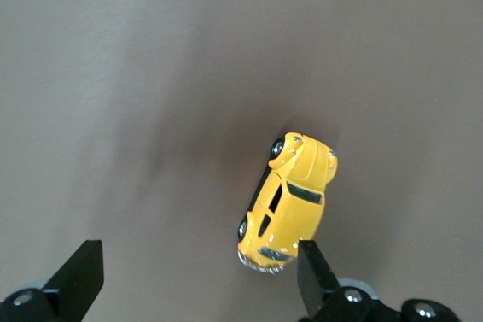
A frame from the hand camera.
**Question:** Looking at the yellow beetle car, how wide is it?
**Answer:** 52 mm.

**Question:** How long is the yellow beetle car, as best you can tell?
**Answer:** 111 mm.

